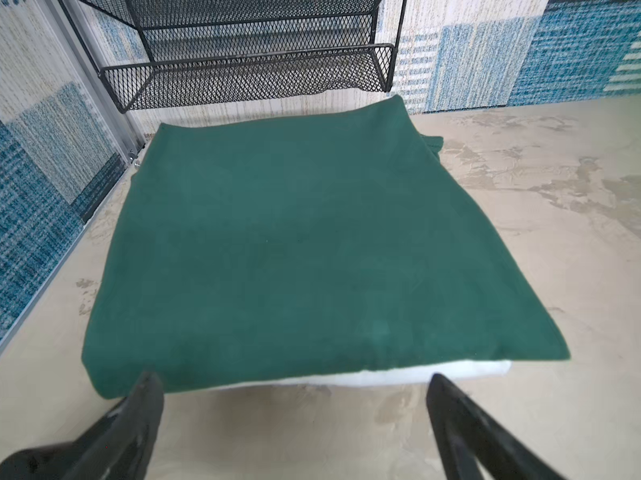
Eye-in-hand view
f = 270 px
How far into the scene is pixel column 316, row 147, counting from the camera? In centimeters, please.
23 cm

For pixel column 350, row 147 and pixel column 553, row 223, which is farther from the camera?
pixel column 553, row 223

What is the distance between pixel column 80, row 285 and pixel column 607, row 229, measured point to point? In centimeters, please.
51 cm

Work out how far pixel column 607, row 229 is from the camera's viewpoint. In centimeters, please.
28 cm

how far is it pixel column 553, row 223 to pixel column 1, row 374
In centimeters, please.
50 cm

whether pixel column 1, row 294 is farther from the viewer than pixel column 1, row 374
(yes/no)
yes

In this picture, how far from the camera is pixel column 80, row 285? In centimeters, please.
24 cm

